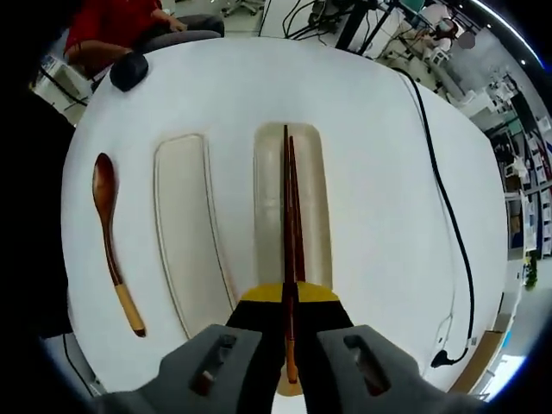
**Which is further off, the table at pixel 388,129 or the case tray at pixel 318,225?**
the table

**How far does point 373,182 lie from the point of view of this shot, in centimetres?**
17 centimetres

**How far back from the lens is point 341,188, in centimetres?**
16 centimetres

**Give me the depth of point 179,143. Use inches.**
6 inches

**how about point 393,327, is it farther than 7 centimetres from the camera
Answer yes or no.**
yes

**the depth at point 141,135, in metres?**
0.14 metres

